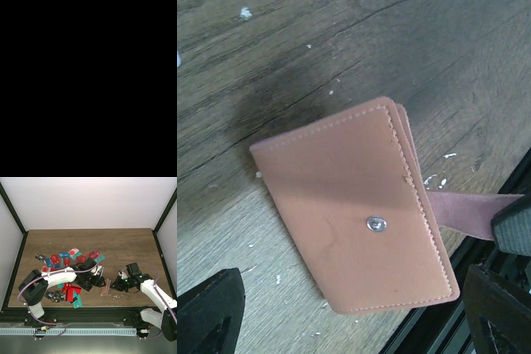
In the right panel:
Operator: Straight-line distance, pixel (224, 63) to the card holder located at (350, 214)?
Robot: about 93 mm
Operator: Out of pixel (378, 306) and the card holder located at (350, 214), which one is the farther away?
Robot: pixel (378, 306)
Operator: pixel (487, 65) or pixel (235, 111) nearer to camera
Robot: pixel (235, 111)
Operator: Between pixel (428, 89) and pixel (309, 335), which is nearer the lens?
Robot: pixel (309, 335)
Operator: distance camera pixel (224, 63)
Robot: about 136 mm
